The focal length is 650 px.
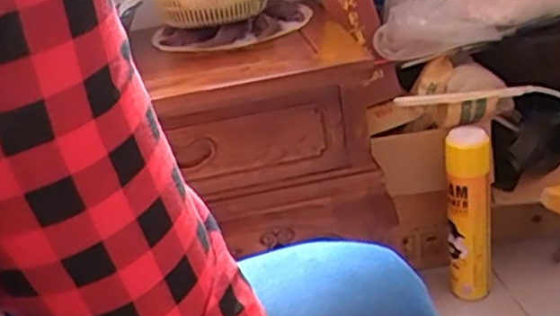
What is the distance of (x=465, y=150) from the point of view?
0.99 metres

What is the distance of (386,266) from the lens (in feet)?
1.26

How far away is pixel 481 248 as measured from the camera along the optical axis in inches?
41.08

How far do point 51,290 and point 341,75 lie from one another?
0.72m

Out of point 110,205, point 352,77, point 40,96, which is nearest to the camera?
point 40,96

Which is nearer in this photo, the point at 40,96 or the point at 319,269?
the point at 40,96

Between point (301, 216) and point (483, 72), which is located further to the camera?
point (483, 72)

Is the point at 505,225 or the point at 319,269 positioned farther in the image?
the point at 505,225

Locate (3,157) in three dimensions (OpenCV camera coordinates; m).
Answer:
(-0.092, 0.000, 0.216)

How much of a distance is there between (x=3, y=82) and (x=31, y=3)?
2.7 centimetres

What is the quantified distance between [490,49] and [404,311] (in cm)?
98.7

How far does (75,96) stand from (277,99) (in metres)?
0.73

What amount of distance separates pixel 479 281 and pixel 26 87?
0.99 metres

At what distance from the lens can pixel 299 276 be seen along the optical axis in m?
0.38

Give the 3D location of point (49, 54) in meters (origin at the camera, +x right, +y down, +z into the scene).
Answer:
(-0.076, -0.034, 0.216)

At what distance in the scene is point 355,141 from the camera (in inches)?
37.92

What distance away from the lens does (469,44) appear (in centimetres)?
118.8

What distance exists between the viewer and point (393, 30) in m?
1.19

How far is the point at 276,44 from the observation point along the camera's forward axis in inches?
43.36

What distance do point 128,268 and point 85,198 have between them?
3.4cm

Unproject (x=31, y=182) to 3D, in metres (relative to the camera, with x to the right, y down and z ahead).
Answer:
(-0.086, 0.008, 0.224)

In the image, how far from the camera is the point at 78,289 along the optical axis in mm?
245

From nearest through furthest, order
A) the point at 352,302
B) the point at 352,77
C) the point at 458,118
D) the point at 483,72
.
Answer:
the point at 352,302 → the point at 352,77 → the point at 458,118 → the point at 483,72
